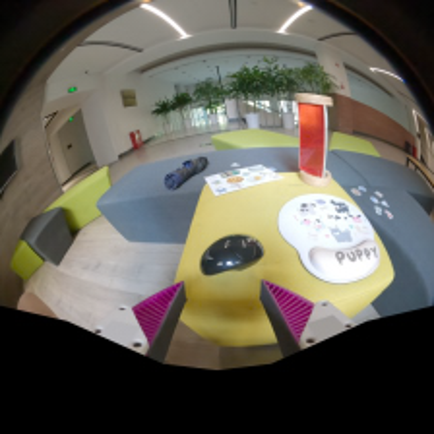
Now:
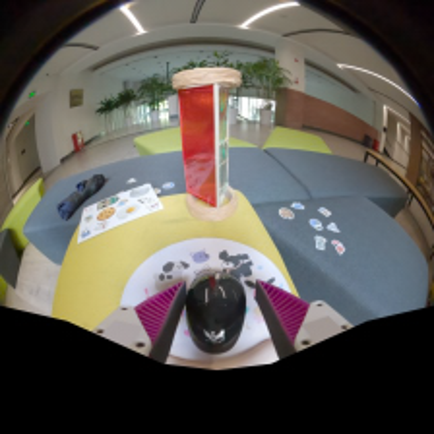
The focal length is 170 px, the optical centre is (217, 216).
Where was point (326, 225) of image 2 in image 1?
[380, 201]
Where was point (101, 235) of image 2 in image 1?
[239, 191]
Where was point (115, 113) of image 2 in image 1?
[172, 115]
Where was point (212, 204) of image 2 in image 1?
[319, 175]
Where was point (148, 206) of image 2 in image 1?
[271, 176]
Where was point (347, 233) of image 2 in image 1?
[394, 208]
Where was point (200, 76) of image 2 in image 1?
[317, 98]
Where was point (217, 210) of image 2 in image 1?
[322, 180]
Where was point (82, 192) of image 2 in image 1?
[190, 168]
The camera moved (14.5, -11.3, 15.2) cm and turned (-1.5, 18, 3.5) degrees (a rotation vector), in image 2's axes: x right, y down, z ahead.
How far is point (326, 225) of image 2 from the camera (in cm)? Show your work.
Match in image 1: (380, 201)
Lens distortion: too large to triangulate
Depth by eye ≈ 35.4 cm
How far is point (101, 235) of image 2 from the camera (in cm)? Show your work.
Match in image 1: (239, 191)
Lens distortion: too large to triangulate
Depth by eye ≈ 27.8 cm
